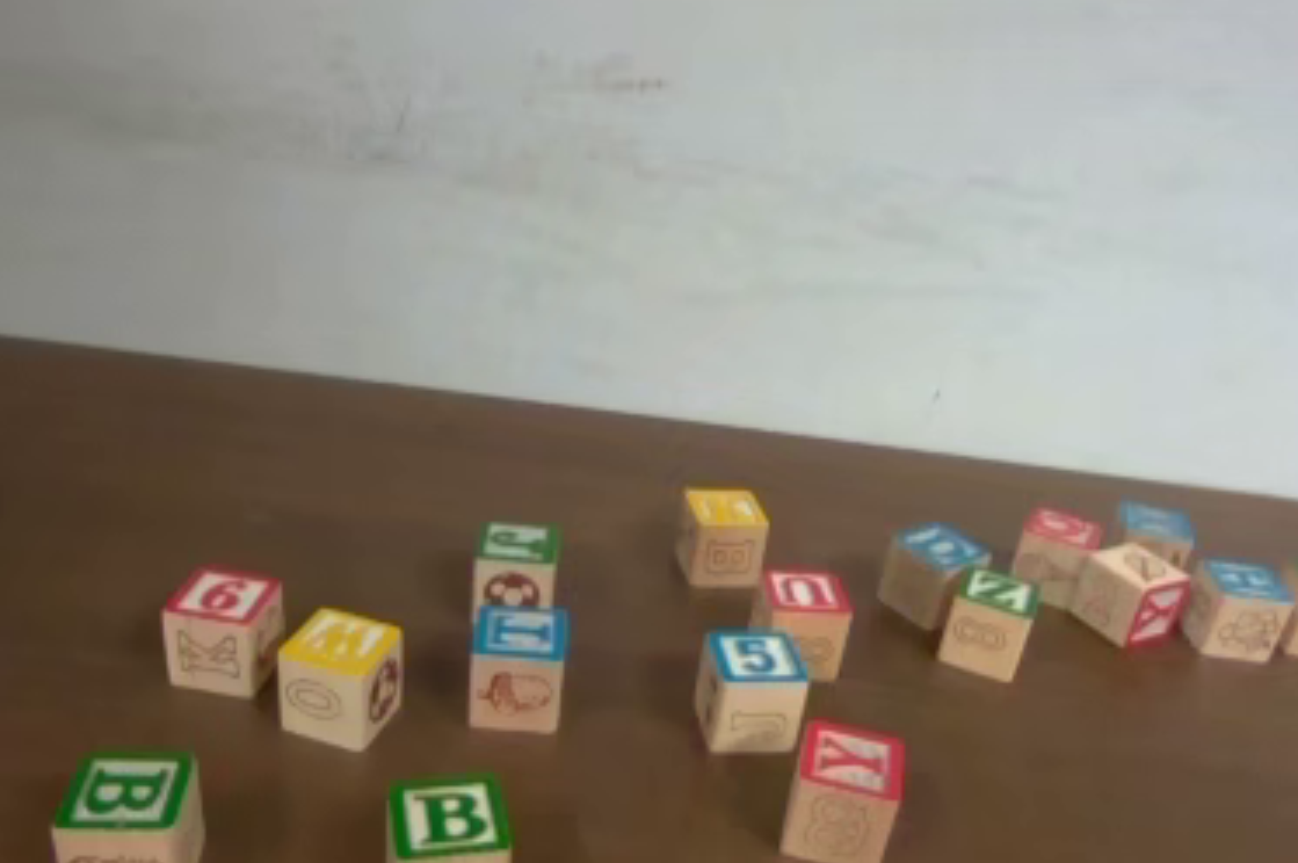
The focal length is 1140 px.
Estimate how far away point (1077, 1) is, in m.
0.509
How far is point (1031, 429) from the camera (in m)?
0.615
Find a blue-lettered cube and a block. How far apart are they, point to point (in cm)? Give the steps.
Blue-lettered cube: pixel (520, 635), depth ~ 37.3 cm
Block: pixel (127, 822), depth ~ 28.3 cm
Gap across the image ~ 9.9 cm
Depth gap = 37.3 - 28.3 = 9.0 cm
Distance = sqrt(gap across the image**2 + depth gap**2) = sqrt(9.9**2 + 9.0**2) = 13.4 cm
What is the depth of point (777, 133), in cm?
54.5
